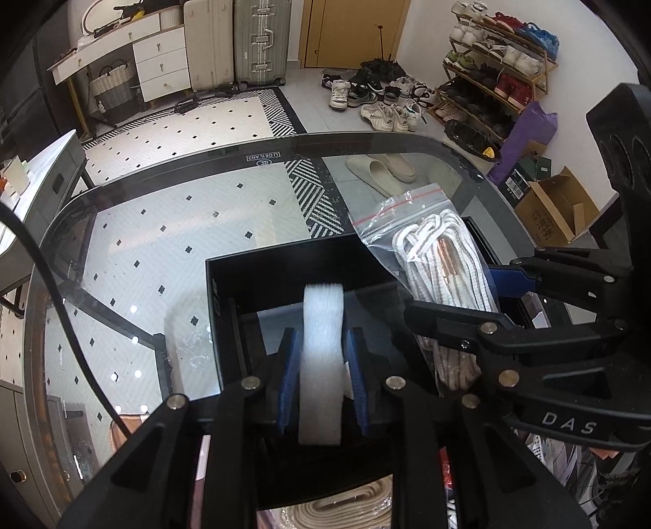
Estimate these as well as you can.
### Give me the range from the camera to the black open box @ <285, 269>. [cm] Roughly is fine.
15 centimeters

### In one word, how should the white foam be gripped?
Gently

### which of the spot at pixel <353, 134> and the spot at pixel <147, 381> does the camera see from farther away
the spot at pixel <353, 134>

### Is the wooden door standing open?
No, the wooden door is closed.

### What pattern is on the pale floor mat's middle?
Small scattered dark diamonds

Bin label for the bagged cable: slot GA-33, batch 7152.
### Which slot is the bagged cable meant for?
The bagged cable is meant for slot GA-33.

